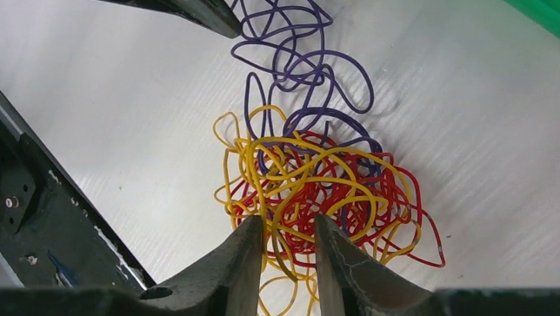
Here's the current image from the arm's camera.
When the surface at x=199, y=187 and the surface at x=500, y=186 are compared by distance to the camera, the closer is the surface at x=500, y=186.
Comparing the surface at x=431, y=224 and the surface at x=243, y=75, the smaller distance from the camera belongs to the surface at x=431, y=224.
The distance from the surface at x=508, y=84 to the surface at x=431, y=224 is 7.4 centimeters.
Along the camera's viewing axis, the surface at x=508, y=84 is 16.9 centimeters out.
Of the two, the surface at x=507, y=186 and the surface at x=15, y=82, the farther is the surface at x=15, y=82.
